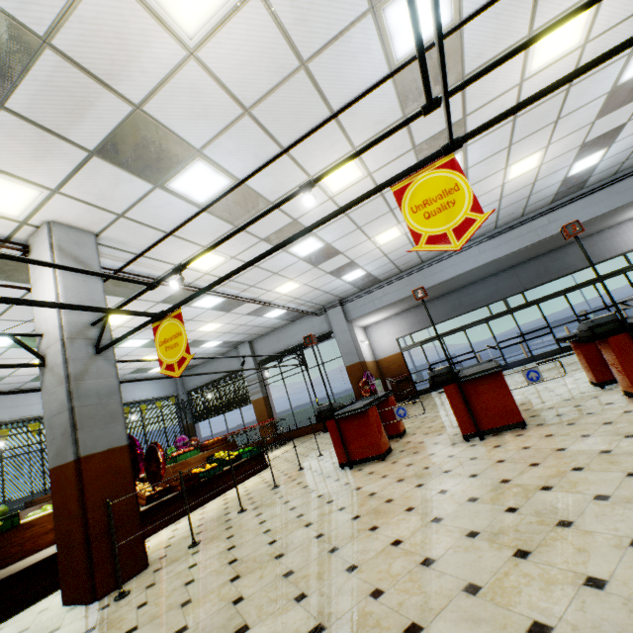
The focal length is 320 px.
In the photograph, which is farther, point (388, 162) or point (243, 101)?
point (388, 162)

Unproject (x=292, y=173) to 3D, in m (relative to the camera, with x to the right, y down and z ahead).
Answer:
(-0.41, -2.44, 5.39)

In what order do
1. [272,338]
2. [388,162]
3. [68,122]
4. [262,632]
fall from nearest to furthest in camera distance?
[262,632], [68,122], [388,162], [272,338]

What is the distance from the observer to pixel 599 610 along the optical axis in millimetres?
1500

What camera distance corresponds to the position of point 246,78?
3.67 metres

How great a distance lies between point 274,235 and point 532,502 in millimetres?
6235

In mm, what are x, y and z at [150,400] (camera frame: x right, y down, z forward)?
(-8330, 4202, 15914)

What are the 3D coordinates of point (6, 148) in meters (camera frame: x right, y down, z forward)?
(-3.50, -1.89, 3.57)

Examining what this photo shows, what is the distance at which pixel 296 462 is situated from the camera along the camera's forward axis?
816 centimetres

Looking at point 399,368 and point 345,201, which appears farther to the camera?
point 399,368

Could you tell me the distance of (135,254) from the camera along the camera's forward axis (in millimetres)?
6160

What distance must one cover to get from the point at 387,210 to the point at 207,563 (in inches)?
288

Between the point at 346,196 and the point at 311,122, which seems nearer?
the point at 311,122

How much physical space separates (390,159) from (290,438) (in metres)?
12.2

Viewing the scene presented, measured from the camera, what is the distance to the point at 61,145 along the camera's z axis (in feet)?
12.3

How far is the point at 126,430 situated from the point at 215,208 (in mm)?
3822

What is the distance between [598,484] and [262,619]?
9.23 ft

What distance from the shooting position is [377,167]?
19.6 ft

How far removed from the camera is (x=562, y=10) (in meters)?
4.10

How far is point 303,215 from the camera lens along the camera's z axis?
21.9 ft

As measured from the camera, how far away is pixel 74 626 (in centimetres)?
312

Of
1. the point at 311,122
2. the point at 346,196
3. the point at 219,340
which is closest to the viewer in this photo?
the point at 311,122

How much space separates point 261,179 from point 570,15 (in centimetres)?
408
